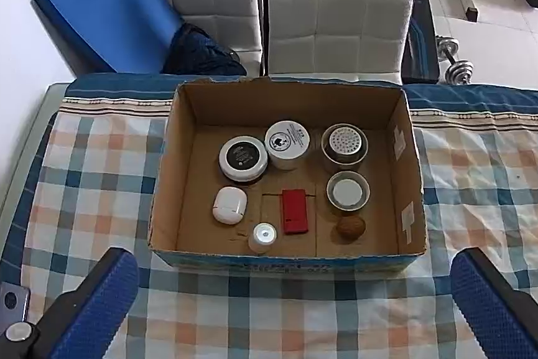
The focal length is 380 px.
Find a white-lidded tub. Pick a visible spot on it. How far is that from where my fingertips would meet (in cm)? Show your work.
Where the fingertips would meet: pixel (289, 238), depth ≈ 13.1 cm
White-lidded tub: pixel (287, 142), depth ≈ 58.1 cm
Ahead = object depth − fingertip depth = 58.1 − 13.1 = 45.0 cm
Right of the fingertips ≈ -0.5 cm
Down from the fingertips ≈ -2.8 cm
Distance = √(ahead² + right² + down²) = √(45.0² + (-0.5)² + (-2.8)²) = 45.1 cm
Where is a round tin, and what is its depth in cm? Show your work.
Pixel: (347, 190)
Edges: (333, 176), (363, 207)
Size in pixels = √((363 − 333)² + (207 − 176)²) = 43 px
Real size ≈ 6.4 cm
Distance from the camera = focal length × real size ÷ size in pixels = 380 × 6.4 ÷ 43 = 56.6 cm
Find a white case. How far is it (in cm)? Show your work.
Pixel: (229, 205)
Edges: (223, 224), (235, 187)
Size in pixels = √((235 − 223)² + (224 − 187)²) = 39 px
Real size ≈ 5.6 cm
Distance from the camera = focal length × real size ÷ size in pixels = 380 × 5.6 ÷ 39 = 54.6 cm
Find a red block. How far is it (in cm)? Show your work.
Pixel: (295, 210)
Edges: (293, 189), (295, 234)
Size in pixels = √((295 − 293)² + (234 − 189)²) = 45 px
Real size ≈ 6.8 cm
Distance from the camera = focal length × real size ÷ size in pixels = 380 × 6.8 ÷ 45 = 57.4 cm
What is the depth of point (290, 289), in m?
0.50
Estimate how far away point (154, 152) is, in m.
0.61
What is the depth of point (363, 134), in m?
0.57
